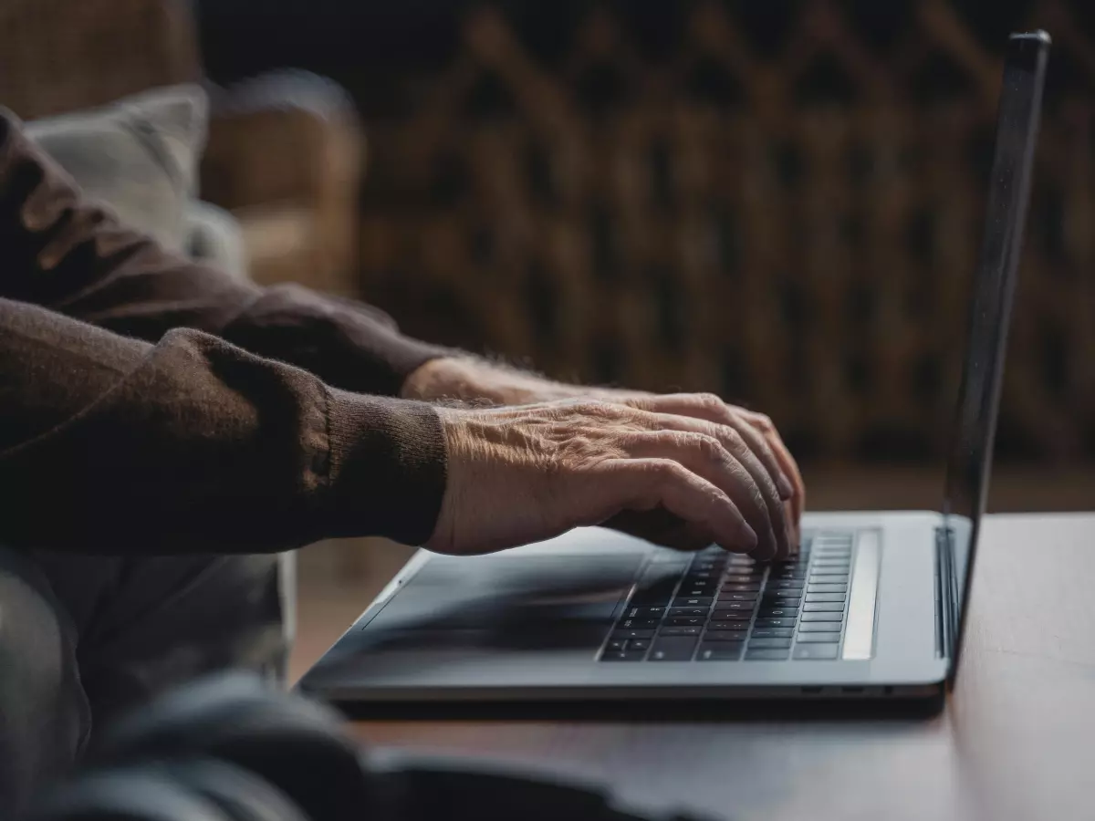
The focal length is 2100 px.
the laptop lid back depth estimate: 803 millimeters
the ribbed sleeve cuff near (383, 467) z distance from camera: 812 millimeters
